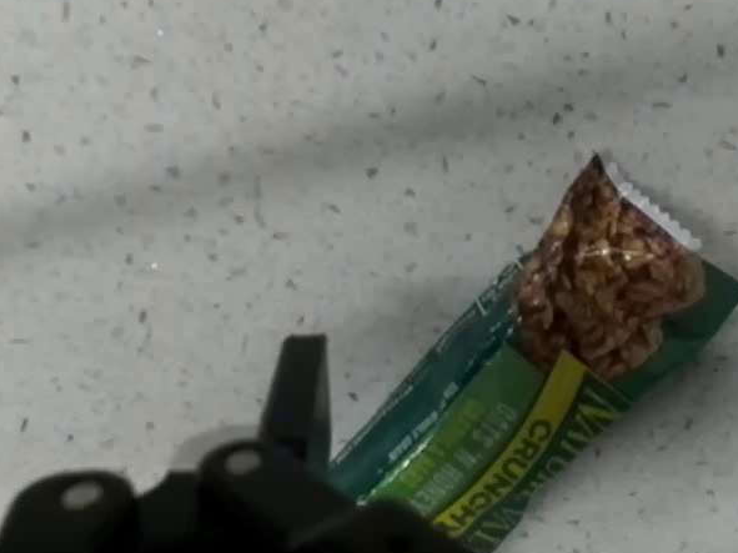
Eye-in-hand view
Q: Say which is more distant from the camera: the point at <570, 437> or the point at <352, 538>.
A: The point at <570, 437>.
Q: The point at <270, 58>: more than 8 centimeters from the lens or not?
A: Yes.
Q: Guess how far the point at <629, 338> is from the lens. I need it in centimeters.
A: 20.0 centimeters.
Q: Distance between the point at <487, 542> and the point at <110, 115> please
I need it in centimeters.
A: 12.8 centimeters.
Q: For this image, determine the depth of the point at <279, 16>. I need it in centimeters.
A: 19.1 centimeters.
